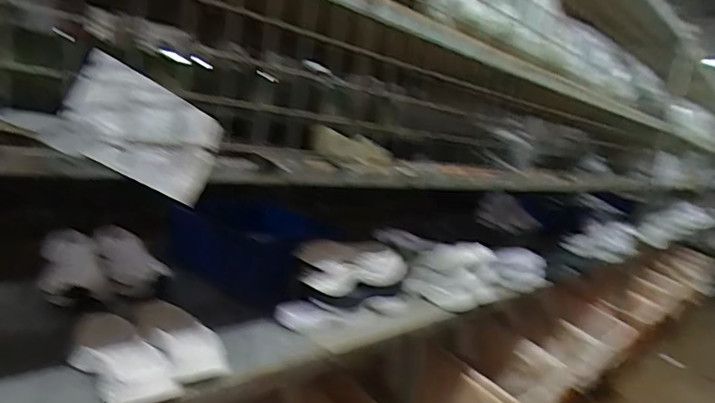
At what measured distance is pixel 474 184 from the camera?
1.322 metres

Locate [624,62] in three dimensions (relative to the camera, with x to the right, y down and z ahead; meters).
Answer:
(1.042, -0.541, 1.864)

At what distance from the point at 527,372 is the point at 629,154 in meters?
1.132

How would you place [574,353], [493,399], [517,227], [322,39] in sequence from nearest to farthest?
1. [322,39]
2. [493,399]
3. [574,353]
4. [517,227]

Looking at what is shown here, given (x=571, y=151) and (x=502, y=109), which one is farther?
(x=571, y=151)

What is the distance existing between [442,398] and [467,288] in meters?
0.683

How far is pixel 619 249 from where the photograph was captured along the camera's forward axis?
2.315m

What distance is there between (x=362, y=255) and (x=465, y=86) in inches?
18.87

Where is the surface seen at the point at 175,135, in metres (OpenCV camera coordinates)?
(-0.260, -0.094, 0.683)

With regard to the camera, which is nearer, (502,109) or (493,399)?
(502,109)

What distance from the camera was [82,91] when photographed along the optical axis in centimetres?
59.1

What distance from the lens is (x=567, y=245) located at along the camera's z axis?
225.8cm

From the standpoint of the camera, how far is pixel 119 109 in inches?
24.92

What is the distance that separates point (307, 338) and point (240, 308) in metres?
0.246

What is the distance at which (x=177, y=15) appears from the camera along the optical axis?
70.8cm

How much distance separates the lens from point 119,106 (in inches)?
24.89

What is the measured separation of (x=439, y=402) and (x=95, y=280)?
1.308m

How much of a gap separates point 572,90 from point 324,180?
1113 millimetres

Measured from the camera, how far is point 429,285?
4.591 feet

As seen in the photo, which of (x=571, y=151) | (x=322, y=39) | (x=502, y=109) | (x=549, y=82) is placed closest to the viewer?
(x=322, y=39)

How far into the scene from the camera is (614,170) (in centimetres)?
234.0

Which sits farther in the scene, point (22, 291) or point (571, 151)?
point (571, 151)

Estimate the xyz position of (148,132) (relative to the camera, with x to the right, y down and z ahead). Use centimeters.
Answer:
(-29.0, -9.5, 66.1)
